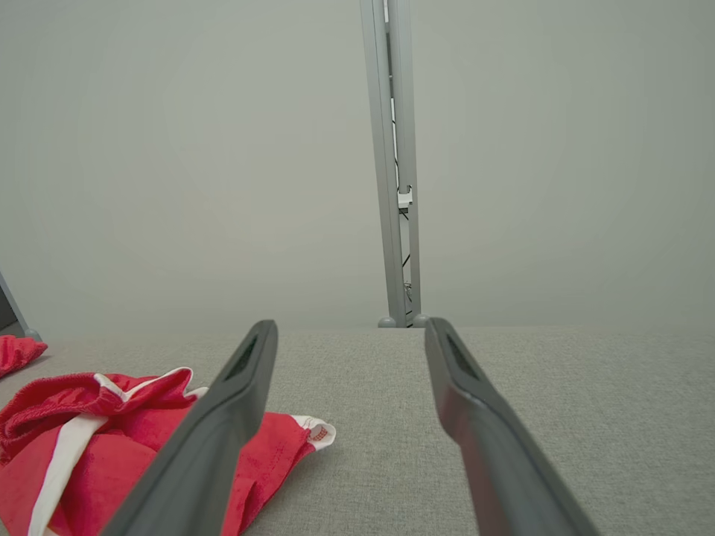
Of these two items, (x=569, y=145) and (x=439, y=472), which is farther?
(x=569, y=145)

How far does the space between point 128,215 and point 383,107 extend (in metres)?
0.565

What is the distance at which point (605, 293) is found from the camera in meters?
0.678

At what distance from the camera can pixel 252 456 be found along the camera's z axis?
9.65 inches

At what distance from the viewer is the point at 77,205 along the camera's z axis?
0.762 meters

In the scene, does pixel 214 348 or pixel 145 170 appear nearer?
pixel 214 348

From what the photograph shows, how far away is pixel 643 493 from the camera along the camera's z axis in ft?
0.730

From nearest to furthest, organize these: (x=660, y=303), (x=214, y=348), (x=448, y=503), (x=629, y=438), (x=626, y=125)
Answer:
(x=448, y=503)
(x=629, y=438)
(x=214, y=348)
(x=626, y=125)
(x=660, y=303)

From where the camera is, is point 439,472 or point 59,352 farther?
point 59,352

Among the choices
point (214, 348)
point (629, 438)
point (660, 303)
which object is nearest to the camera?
point (629, 438)

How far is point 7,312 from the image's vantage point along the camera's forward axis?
1.608 m

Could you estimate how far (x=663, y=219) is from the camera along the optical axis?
0.615 metres

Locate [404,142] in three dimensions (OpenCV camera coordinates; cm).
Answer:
(8.0, -21.7, 64.3)

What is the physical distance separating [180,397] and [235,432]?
0.285 metres

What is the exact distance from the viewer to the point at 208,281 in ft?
2.577

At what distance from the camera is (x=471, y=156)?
0.632m

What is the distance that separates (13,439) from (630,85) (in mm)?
841

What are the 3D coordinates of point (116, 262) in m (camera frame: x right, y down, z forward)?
(-0.539, -0.012, 0.800)

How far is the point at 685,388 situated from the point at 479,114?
1.532 feet

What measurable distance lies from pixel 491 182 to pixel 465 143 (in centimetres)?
8.1

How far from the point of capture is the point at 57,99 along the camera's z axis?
67.7 centimetres

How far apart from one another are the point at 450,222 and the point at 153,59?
0.607 meters

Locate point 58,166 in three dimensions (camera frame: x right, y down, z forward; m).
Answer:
(-0.624, -0.212, 0.733)
